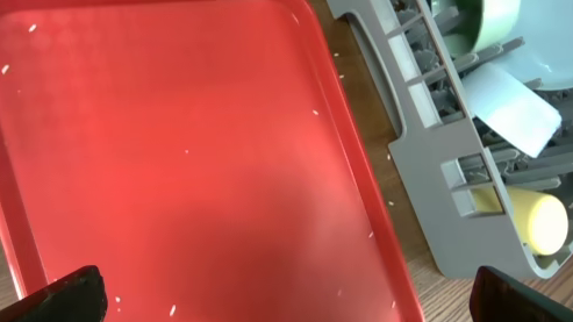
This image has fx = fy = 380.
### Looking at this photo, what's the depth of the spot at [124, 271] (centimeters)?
27.0 centimeters

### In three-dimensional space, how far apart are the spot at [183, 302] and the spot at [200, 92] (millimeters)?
169 millimeters

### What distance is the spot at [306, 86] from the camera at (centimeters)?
37.8 centimeters

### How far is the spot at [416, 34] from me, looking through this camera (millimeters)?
358 millimeters

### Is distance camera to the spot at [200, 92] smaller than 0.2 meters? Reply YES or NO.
NO

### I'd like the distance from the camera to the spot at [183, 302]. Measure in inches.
11.2 inches

